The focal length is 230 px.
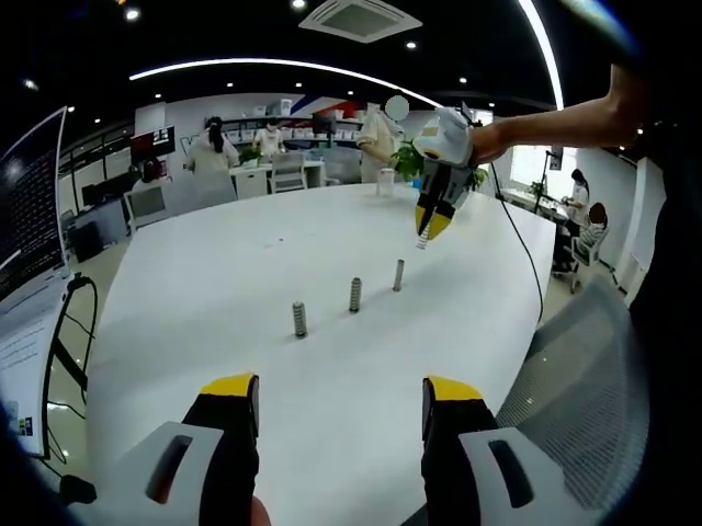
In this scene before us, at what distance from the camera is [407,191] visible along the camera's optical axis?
1.341 metres

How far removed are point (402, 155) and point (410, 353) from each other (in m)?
0.827

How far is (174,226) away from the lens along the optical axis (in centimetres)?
72.2

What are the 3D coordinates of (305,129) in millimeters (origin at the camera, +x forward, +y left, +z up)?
(4698, 953, 3418)

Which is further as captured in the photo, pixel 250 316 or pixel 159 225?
pixel 159 225

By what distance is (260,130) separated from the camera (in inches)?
143.19

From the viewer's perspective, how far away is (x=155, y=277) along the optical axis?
413mm

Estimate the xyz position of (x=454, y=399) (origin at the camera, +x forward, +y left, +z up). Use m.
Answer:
(0.080, -0.046, -0.053)

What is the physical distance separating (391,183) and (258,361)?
3.325 feet

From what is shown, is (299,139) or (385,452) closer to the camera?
(385,452)

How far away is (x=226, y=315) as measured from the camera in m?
0.337

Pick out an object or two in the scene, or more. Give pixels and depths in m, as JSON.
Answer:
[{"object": "pins", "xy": [298, 318], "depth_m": 0.290}]

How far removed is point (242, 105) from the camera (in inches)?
155.53

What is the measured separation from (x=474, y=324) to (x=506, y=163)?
18.766 feet

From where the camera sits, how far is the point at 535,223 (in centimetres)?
110.1

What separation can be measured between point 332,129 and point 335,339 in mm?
4304

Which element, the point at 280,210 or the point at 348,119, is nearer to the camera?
the point at 280,210

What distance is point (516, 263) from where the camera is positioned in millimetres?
547
